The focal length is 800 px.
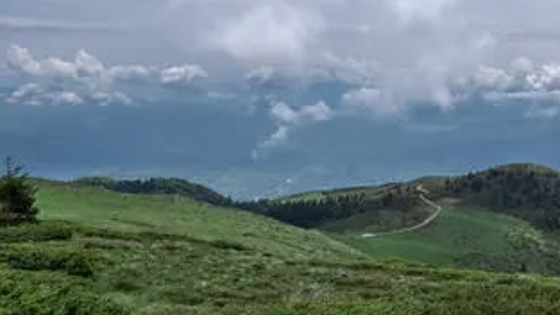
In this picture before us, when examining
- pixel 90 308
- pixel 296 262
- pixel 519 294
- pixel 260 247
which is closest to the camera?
pixel 90 308

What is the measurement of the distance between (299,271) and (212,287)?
8.80m

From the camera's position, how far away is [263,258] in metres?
52.2

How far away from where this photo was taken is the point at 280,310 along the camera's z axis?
107 ft

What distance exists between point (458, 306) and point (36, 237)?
2766cm

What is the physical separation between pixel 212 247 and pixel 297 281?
38.8 feet

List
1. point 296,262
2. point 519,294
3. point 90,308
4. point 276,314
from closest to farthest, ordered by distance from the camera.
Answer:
point 90,308, point 276,314, point 519,294, point 296,262

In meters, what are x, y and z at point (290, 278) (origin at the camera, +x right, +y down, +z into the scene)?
(0.63, 6.91, 45.33)

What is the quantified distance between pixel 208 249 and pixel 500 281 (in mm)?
19685

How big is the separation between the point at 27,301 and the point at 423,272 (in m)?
35.2

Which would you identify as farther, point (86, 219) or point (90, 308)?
point (86, 219)

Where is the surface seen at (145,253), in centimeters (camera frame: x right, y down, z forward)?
(-782, 566, 4754)

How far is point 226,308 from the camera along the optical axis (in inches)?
1303

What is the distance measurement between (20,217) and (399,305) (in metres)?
31.1

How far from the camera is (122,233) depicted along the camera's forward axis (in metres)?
56.9

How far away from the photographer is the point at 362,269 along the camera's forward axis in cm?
5334

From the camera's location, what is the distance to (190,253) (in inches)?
1972

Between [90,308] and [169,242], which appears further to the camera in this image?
[169,242]

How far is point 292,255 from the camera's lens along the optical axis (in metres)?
71.9

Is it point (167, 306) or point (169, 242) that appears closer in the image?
point (167, 306)

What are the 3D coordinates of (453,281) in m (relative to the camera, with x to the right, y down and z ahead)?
(10.78, 7.74, 48.48)

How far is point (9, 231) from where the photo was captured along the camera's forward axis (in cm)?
5000

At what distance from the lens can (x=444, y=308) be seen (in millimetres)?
34046
